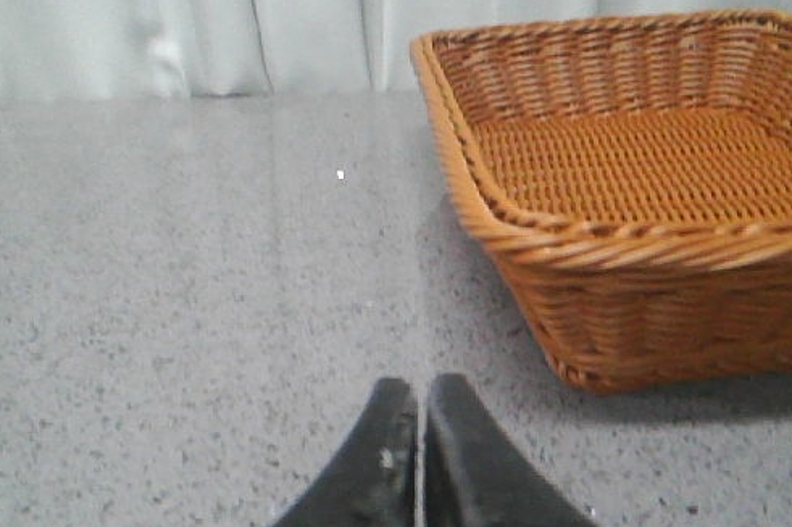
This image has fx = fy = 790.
[INFO] left or right from the fingertips to the wicker basket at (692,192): right
[INFO] remaining stroke from the gripper tips to the wicker basket: 27.2cm
